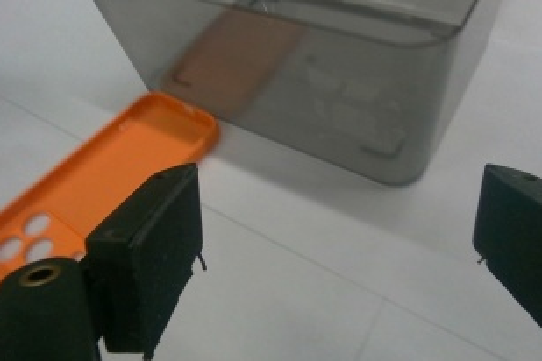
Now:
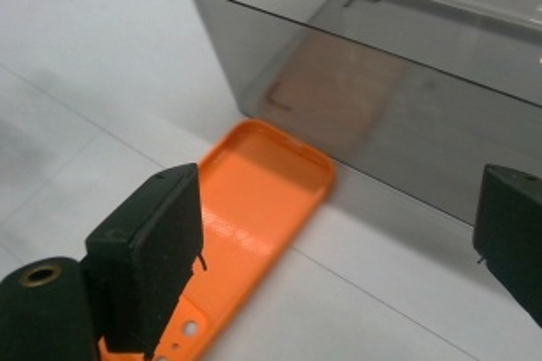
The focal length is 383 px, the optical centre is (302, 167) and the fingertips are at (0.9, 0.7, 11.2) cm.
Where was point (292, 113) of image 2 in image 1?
[191, 87]
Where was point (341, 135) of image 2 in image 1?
[229, 101]
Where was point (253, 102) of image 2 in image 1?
[158, 80]
